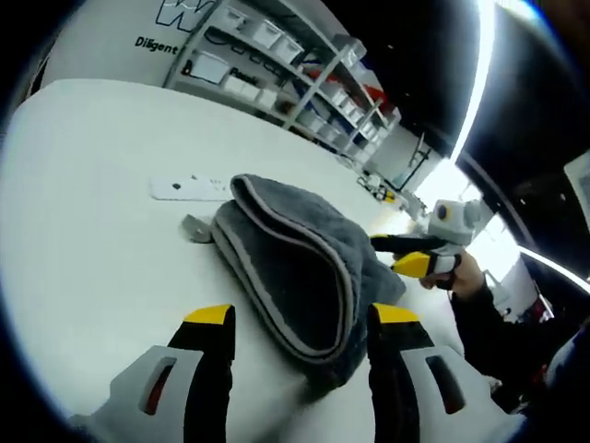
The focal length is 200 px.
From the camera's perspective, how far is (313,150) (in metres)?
0.947

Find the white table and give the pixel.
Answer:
[83,231]

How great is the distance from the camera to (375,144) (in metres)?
4.558

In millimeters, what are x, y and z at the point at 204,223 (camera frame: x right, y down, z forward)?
(-92, 3, 176)

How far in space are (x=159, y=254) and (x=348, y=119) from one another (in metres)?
3.377

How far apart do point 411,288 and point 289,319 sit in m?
0.384

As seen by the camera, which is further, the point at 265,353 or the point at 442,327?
the point at 442,327

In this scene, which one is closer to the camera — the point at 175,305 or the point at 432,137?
the point at 175,305

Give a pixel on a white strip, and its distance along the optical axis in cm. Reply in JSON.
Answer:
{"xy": [189, 189], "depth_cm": 20.2}

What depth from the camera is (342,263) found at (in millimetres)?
106

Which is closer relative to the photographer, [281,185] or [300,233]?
[300,233]

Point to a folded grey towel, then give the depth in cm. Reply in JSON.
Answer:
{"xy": [295, 258], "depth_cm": 13.4}

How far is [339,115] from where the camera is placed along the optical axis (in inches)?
134.85

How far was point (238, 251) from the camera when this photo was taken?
14.0cm

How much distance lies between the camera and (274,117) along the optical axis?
2.747 metres

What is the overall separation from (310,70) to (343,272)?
3.251 m

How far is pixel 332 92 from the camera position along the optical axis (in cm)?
239.3

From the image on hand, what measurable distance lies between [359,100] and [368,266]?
409.3 cm

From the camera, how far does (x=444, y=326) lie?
0.337 m

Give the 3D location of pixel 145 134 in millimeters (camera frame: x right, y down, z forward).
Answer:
(-246, -138, 218)
